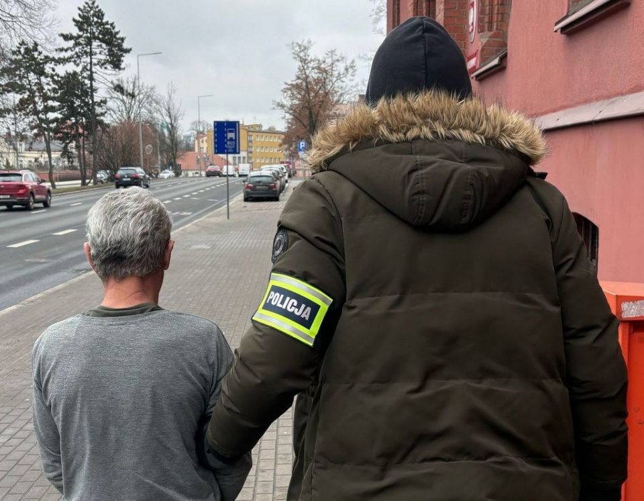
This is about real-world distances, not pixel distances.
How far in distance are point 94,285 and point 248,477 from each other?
7.65m

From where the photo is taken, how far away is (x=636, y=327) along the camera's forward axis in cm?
230

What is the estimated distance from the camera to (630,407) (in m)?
2.30

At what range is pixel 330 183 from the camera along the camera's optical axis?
1.57m

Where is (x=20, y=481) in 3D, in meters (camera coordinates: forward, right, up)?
(3.87, -1.82, -1.39)

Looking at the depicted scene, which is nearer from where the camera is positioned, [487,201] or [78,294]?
[487,201]

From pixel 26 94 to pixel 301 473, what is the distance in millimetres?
50032

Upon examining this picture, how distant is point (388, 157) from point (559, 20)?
181 inches

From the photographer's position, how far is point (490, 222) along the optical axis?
60.1 inches

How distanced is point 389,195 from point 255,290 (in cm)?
848

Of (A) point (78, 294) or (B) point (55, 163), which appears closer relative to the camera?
(A) point (78, 294)

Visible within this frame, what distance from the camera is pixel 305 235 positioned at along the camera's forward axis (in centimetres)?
151

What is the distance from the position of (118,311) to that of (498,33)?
7617mm

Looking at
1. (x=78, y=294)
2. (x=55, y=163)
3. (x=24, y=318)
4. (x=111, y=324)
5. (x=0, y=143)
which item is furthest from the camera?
(x=55, y=163)

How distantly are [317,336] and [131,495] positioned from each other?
0.73 m

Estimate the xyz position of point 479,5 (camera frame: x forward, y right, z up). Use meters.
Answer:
(8.15, 2.00, 3.12)

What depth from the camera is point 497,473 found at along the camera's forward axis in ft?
4.66

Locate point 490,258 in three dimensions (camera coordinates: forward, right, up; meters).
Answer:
(1.50, 0.39, -0.02)

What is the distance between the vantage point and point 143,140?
79.1 metres

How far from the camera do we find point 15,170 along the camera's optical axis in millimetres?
26438

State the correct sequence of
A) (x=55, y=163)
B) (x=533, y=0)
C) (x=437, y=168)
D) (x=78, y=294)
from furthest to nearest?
(x=55, y=163)
(x=78, y=294)
(x=533, y=0)
(x=437, y=168)

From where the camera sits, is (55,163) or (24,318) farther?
(55,163)

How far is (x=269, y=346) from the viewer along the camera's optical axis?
1.49 m
